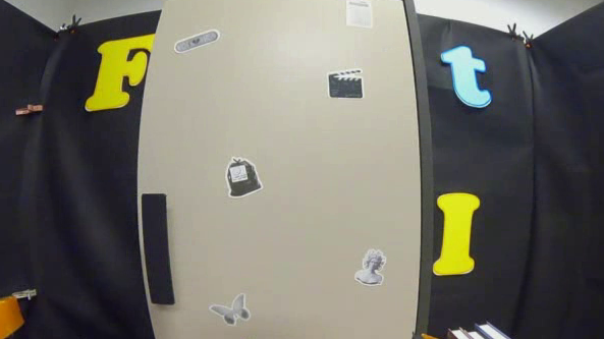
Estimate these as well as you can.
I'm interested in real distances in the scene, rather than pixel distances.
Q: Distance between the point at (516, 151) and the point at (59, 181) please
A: 1560 mm.
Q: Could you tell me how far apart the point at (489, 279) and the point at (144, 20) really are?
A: 1676 mm.
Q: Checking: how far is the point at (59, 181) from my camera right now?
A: 867 mm.
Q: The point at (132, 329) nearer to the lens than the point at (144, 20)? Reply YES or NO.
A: YES.
